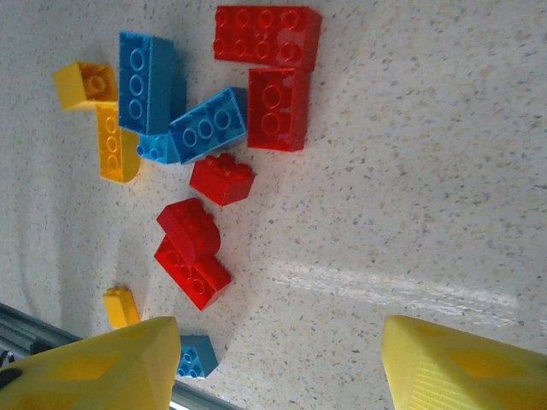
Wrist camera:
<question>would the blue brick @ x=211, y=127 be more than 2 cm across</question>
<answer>Yes</answer>
